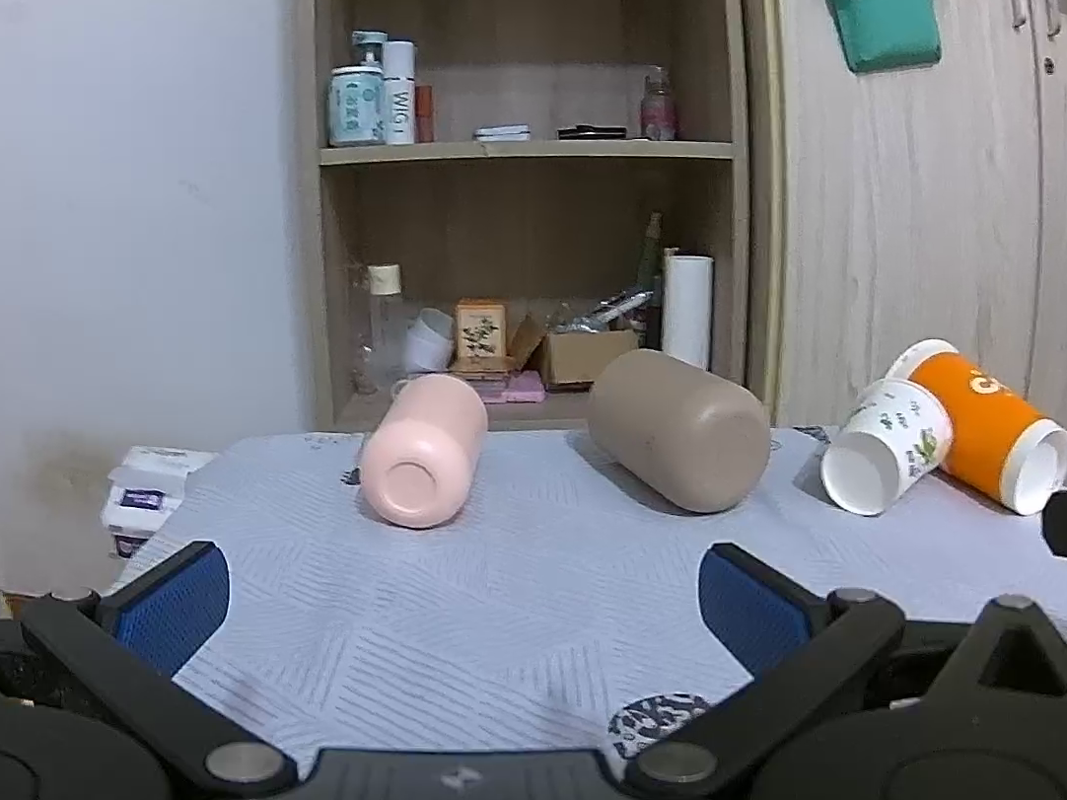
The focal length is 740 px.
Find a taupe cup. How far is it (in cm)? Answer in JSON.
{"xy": [679, 430], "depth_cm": 38.5}
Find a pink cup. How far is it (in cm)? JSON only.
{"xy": [423, 450], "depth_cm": 37.9}
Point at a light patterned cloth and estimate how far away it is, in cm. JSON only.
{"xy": [448, 608], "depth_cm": 31.8}
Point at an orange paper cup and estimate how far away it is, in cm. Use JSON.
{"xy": [985, 427], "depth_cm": 37.5}
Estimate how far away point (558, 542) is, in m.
0.378
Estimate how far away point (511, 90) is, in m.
1.006
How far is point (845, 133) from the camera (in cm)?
68.4
